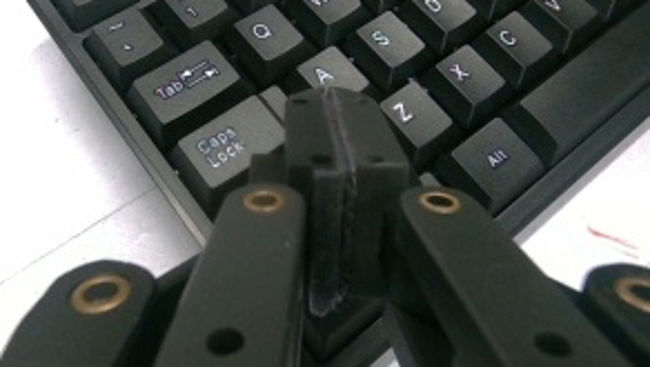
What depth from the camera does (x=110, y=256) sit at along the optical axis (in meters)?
0.112

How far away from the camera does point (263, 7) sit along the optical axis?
12.0 cm

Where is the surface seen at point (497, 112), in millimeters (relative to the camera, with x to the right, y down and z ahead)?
(42, -18, 122)

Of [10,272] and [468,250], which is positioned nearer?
[468,250]

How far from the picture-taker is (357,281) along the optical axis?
79mm

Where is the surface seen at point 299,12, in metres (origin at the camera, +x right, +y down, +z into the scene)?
(-0.007, -0.044, 0.123)

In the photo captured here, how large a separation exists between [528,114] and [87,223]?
110mm

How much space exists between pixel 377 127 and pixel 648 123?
0.105 m

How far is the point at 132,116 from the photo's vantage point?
0.357 ft

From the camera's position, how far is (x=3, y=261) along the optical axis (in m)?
0.108

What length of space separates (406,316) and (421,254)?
14 mm

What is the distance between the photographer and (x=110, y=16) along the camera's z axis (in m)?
0.119

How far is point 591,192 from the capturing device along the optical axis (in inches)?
5.26

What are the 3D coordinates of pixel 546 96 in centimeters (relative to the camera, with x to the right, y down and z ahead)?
(5.4, -2.1, 12.2)

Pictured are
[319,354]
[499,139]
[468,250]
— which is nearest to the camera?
[468,250]

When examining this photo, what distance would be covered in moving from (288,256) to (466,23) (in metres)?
0.092

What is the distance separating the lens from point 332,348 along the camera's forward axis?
0.313 feet

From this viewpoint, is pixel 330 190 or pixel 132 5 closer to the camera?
pixel 330 190

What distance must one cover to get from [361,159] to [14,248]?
8.9 cm

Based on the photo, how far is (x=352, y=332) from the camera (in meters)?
0.097

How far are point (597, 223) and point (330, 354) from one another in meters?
0.081

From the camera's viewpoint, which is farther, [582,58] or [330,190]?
[582,58]

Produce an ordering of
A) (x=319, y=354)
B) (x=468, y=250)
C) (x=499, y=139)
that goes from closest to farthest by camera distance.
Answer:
(x=468, y=250) → (x=319, y=354) → (x=499, y=139)
